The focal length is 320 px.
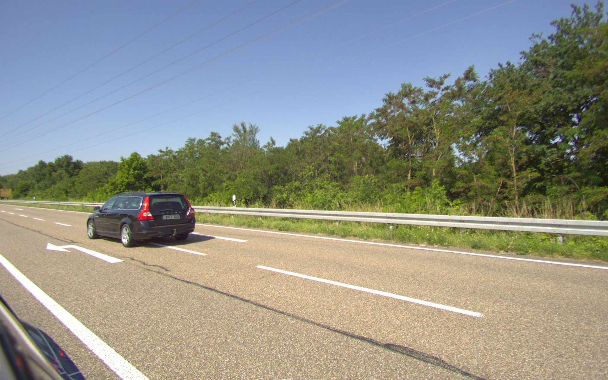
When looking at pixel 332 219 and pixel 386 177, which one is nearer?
pixel 332 219

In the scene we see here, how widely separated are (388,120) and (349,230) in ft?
37.6

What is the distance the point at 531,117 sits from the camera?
1666cm

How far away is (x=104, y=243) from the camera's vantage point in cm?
954

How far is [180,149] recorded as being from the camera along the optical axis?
35.3m

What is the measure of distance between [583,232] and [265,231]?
905 cm

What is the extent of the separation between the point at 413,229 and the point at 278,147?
800 inches

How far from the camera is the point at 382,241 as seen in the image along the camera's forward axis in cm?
893

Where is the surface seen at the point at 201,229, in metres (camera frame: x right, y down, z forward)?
(-2.48, 1.00, 8.05)

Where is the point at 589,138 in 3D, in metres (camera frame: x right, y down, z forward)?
(14.39, -2.41, 15.68)

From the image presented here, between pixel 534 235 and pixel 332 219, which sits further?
pixel 332 219

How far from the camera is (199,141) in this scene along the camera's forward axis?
116ft

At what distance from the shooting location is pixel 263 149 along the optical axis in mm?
30334

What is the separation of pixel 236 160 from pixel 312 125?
12.8 meters

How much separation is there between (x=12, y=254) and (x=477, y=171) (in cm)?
2167

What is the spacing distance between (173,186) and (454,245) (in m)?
31.1

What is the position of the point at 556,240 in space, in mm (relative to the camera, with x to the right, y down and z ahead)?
(5731, 1123, 7043)

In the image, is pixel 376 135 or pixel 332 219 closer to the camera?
pixel 332 219

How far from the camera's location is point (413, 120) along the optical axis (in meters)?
20.4

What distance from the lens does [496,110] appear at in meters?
19.2

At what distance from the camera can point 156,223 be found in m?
7.46

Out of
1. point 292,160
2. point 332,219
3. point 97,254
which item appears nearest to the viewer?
point 97,254

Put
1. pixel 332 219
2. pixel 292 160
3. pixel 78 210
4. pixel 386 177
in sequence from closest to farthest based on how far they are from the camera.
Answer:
pixel 332 219 < pixel 386 177 < pixel 292 160 < pixel 78 210
